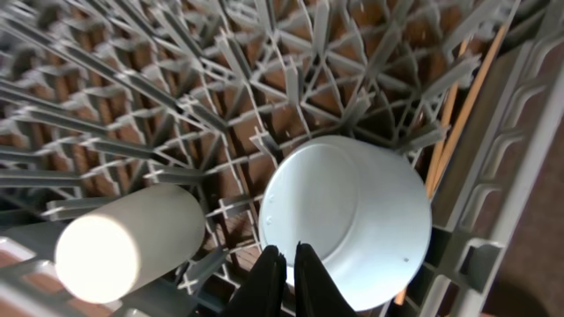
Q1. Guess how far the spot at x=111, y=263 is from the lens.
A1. 6.9 inches

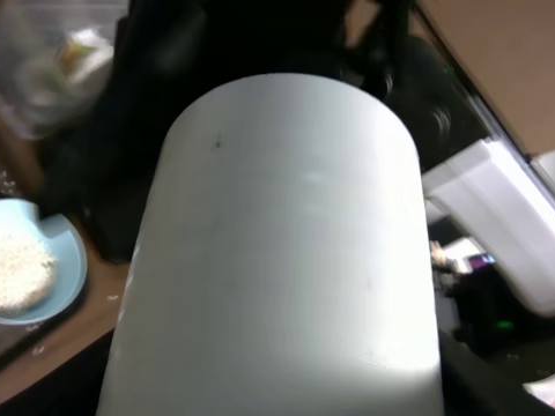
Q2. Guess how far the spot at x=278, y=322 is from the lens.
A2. 2.2 inches

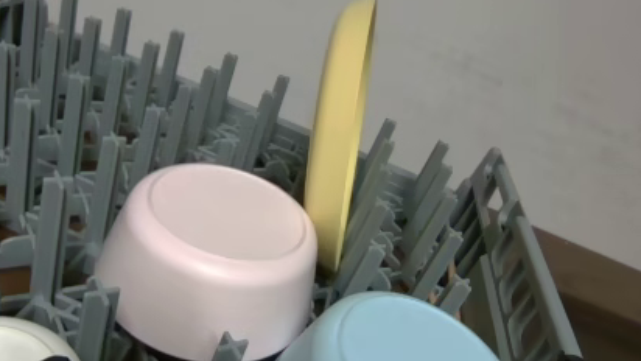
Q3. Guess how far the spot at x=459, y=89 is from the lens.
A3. 22.7 inches

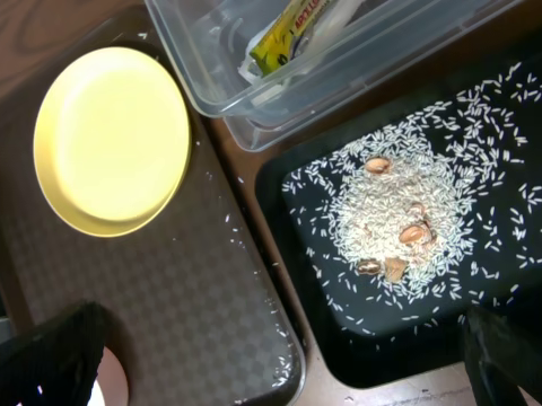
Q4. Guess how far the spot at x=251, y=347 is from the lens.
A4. 13.1 inches

